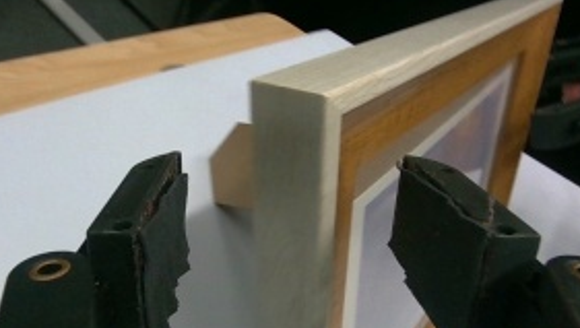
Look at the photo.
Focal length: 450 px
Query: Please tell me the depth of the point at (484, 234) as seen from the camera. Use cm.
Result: About 7.6 centimeters.
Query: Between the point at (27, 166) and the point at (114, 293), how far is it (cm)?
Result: About 26.0 centimeters.
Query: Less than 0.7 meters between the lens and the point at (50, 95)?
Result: Yes.
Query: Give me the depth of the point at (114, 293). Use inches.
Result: About 2.7 inches.
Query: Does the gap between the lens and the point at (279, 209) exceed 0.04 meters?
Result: Yes.
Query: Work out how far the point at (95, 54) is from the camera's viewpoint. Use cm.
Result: About 43.9 centimeters.
